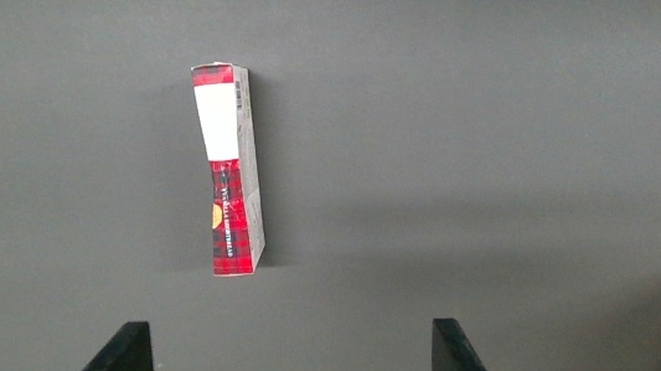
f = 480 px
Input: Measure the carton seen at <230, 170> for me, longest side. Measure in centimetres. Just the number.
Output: 21.6
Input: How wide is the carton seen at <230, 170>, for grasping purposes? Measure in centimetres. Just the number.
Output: 4.9
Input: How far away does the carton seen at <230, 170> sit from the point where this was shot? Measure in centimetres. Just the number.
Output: 47.9
